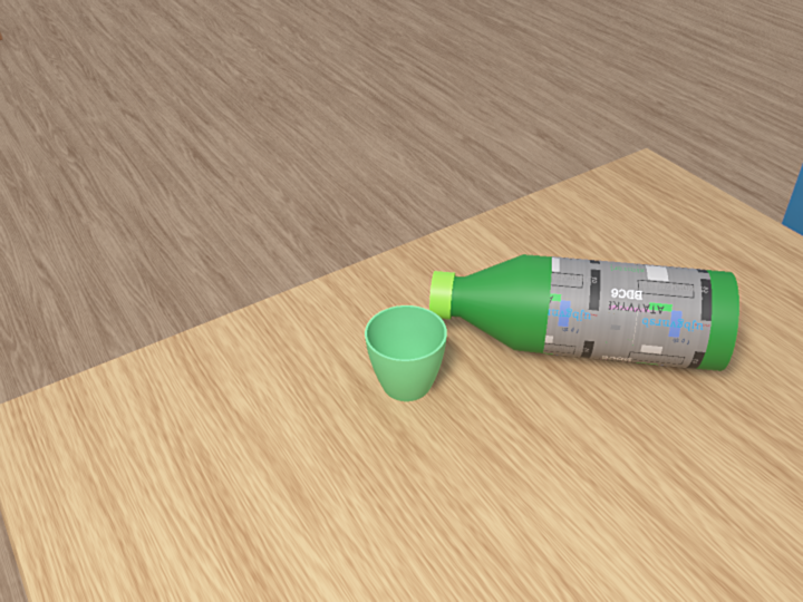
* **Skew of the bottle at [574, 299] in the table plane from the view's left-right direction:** 9 deg
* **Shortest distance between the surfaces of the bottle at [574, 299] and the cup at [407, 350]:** 14 millimetres
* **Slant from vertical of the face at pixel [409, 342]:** 14 deg
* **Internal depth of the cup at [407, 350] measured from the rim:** 38 millimetres
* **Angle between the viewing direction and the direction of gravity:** 50 deg
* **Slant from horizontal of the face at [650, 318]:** 54 deg
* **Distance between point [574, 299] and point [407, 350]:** 107 millimetres
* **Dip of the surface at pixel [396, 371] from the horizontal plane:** 83 deg
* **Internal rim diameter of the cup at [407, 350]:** 45 millimetres
